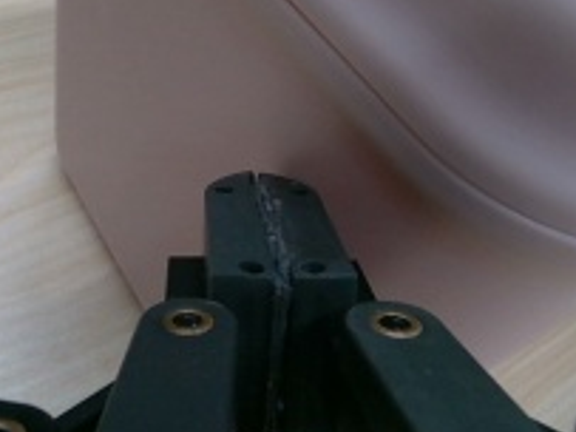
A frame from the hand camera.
What depth would a depth sensor at the camera report for the spot at (78,223)? -> 0.203 m
camera to the spot at (407,291) distance pls -> 0.096 m
In terms of distance to the camera, which is greater: the spot at (489,38) or the spot at (265,112)? -> the spot at (265,112)
The spot at (327,399) is how far from the camera? -> 0.083 m
Is the spot at (177,316) nearer the camera than the spot at (293,206), or is it the reverse? -> the spot at (177,316)
